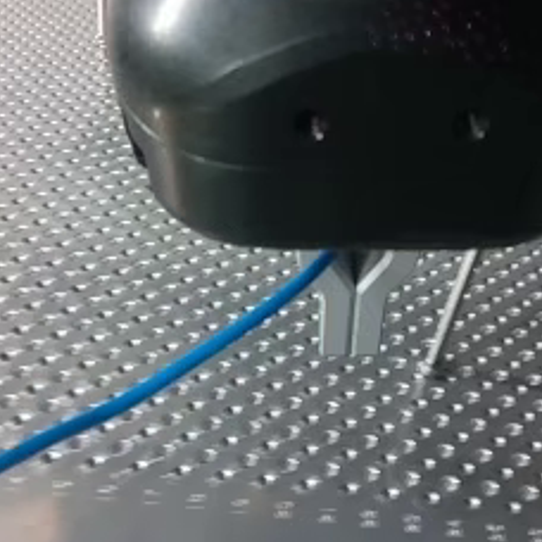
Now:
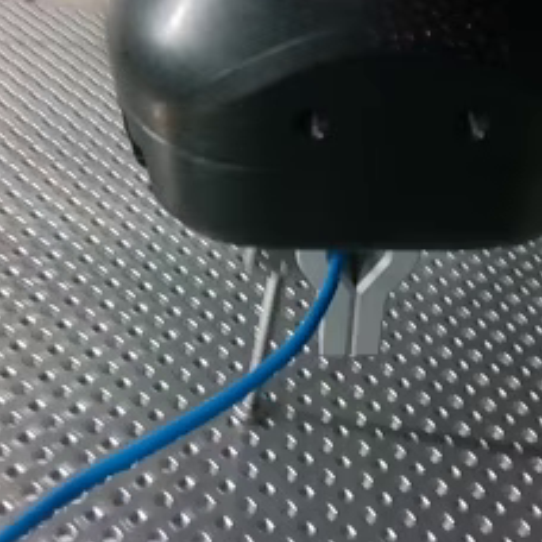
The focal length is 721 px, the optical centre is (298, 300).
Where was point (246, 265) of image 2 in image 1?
hidden
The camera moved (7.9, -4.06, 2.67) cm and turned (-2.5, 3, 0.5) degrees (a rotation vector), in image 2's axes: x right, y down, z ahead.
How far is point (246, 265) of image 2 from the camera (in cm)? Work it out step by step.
Same point in image 1: hidden, so can't triangulate
Depth ≈ 48.2 cm
